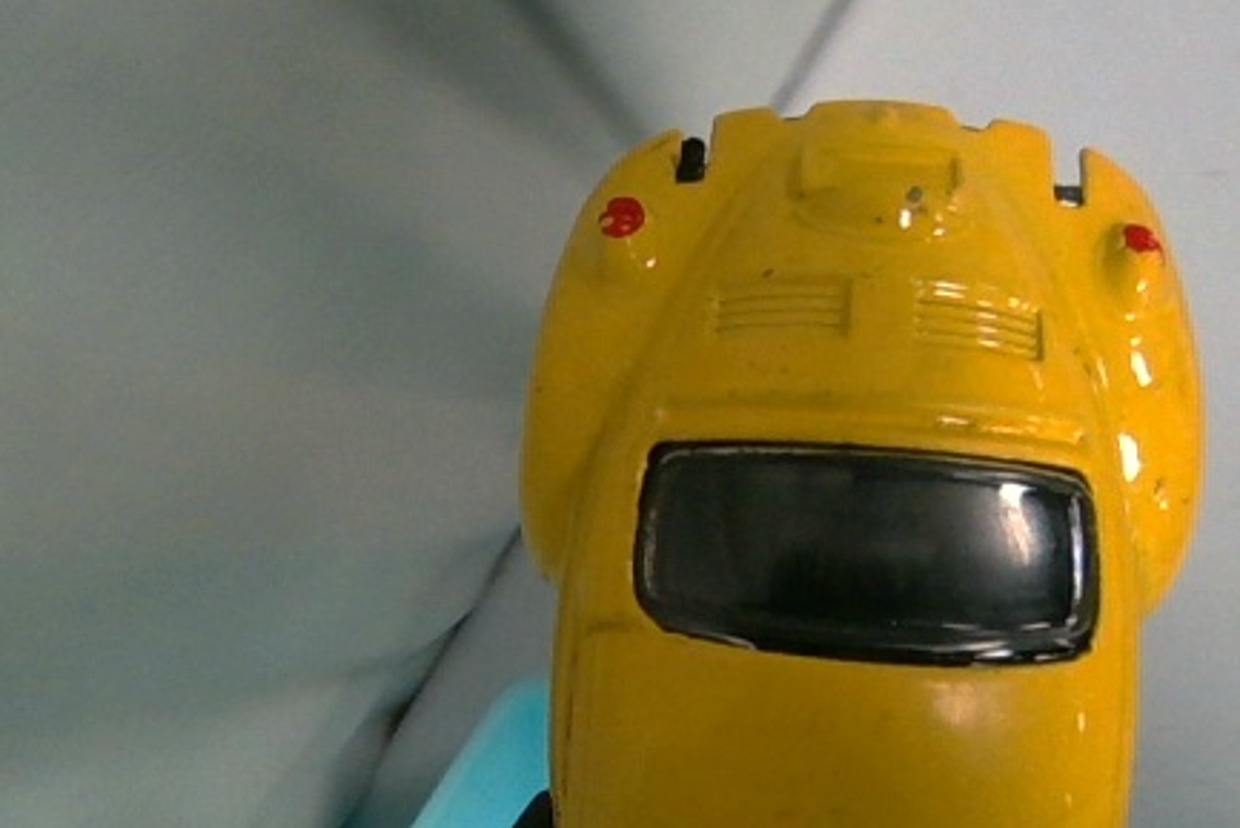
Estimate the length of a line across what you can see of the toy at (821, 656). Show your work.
Physical size ≈ 3.6 cm
Edges: (560, 606), (1136, 718)
Apparent size = √((1136 − 560)² + (718 − 606)²) = 587 px
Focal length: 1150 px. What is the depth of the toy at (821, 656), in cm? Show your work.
Distance from the camera = focal length × physical size ÷ apparent size = 1150 × 3.6 ÷ 587 = 7.1 cm
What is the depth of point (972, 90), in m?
0.331
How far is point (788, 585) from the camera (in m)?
0.067
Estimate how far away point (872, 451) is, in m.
0.066
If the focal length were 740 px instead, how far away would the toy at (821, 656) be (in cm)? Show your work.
Distance from the camera = focal length × physical size ÷ apparent size = 740 × 3.6 ÷ 587 = 4.5 cm
